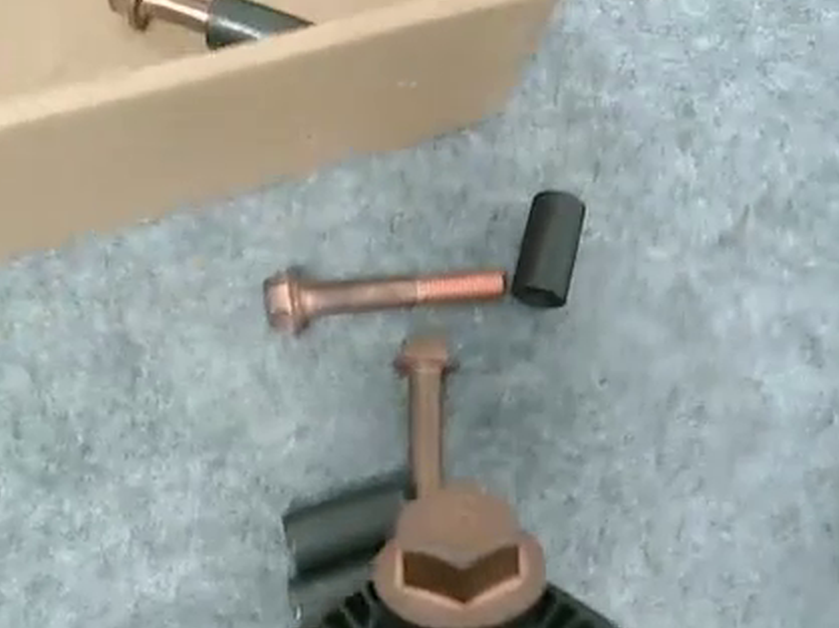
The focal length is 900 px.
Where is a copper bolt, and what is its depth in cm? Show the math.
Position in the image: (298, 299)
Edges: (265, 305), (471, 270)
Apparent size = sqrt((471 - 265)^2 + (305 - 270)^2) = 209 px
Physical size ≈ 6.5 cm
Depth = focal length * physical size / apparent size = 900 * 6.5 / 209 = 28.0 cm
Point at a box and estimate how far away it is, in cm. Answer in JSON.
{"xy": [101, 125], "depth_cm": 21.9}
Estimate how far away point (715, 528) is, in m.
0.299
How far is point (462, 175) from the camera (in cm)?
30.3
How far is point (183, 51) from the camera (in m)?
0.286
